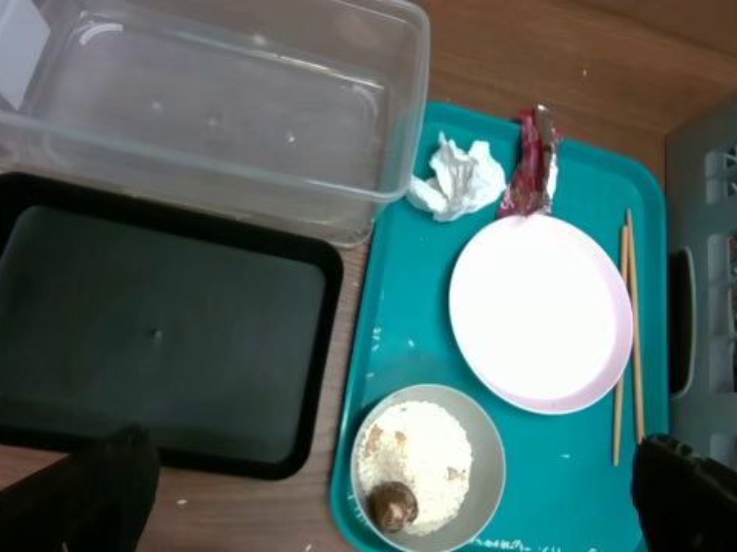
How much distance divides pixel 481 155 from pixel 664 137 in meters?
0.26

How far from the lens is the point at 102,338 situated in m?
0.39

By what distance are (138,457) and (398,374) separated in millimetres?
347

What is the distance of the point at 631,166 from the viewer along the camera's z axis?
52.2cm

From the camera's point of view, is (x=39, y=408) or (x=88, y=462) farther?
(x=39, y=408)

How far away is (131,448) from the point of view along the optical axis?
90 millimetres

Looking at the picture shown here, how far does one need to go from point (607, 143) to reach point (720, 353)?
25.5 cm

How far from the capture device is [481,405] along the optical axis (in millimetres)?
434

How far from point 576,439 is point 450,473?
12.9cm

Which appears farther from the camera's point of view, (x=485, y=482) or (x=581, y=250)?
(x=581, y=250)

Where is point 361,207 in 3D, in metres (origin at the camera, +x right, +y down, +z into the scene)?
(-0.004, -0.053, 0.388)

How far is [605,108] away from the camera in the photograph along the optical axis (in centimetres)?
56.1

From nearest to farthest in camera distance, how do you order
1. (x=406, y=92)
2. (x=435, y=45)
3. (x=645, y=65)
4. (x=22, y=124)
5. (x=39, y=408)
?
(x=22, y=124) < (x=39, y=408) < (x=406, y=92) < (x=435, y=45) < (x=645, y=65)

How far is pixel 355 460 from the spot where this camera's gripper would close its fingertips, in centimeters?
31.2

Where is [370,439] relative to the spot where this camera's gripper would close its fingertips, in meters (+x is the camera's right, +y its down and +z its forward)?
(-0.002, 0.096, 0.303)

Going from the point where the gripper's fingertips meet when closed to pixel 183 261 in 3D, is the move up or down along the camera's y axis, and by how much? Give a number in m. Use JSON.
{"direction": "up", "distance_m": 0.046}

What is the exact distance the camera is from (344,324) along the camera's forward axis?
0.43 m

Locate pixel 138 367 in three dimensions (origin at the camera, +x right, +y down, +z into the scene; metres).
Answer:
(-0.176, 0.070, 0.393)

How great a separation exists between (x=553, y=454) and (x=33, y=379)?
42.3 cm

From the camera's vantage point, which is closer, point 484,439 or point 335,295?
point 484,439

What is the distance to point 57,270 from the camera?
0.40 meters

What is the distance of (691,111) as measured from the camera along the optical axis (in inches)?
23.10

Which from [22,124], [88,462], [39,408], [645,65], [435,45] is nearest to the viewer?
[88,462]

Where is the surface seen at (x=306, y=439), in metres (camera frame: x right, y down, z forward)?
(-0.047, 0.126, 0.388)

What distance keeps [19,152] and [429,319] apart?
1.167 ft

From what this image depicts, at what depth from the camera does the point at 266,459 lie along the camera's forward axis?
1.283 ft

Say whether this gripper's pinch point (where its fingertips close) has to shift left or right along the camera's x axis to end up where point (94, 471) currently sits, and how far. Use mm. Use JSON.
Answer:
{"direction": "left", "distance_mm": 47}
